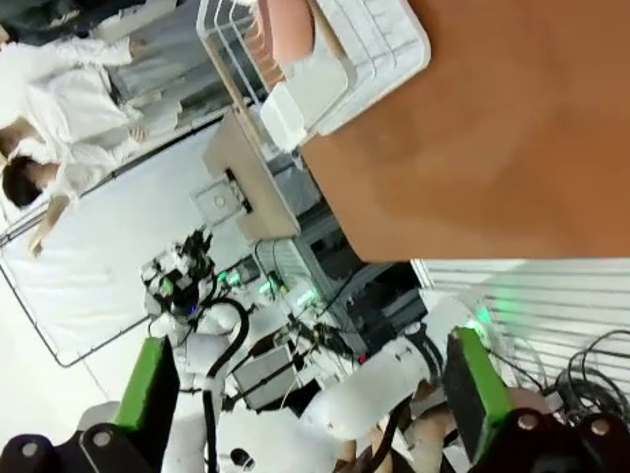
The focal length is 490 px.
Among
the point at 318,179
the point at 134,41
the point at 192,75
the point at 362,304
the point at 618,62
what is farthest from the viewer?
the point at 362,304

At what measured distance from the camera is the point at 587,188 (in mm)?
484

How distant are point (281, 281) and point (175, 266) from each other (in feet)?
5.092

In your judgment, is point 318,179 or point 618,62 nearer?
point 618,62

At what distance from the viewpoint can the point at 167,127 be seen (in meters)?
2.196

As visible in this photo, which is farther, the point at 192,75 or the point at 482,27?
the point at 192,75

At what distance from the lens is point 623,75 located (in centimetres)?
37.2

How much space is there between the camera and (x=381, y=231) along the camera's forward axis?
1010mm

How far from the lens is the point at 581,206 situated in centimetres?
50.4

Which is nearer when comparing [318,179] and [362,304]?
[318,179]

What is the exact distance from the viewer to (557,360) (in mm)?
827

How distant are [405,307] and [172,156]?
2.092m

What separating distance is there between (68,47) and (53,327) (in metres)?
2.229

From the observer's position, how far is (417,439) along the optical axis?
2.466 m

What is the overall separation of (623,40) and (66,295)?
11.586 ft

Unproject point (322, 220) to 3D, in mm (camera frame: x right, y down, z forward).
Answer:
(32, -70, 2134)

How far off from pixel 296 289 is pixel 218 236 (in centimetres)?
144.1

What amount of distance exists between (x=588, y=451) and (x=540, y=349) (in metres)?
0.874

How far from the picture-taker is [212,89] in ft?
6.861

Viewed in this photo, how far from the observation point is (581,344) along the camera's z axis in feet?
2.445

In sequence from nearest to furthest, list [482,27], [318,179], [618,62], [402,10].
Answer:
[618,62] < [482,27] < [402,10] < [318,179]

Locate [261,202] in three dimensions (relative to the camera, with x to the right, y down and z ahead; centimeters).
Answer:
(-25.1, -15.8, 229.8)

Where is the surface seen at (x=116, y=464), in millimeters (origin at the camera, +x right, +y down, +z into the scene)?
(-41, 48, 91)
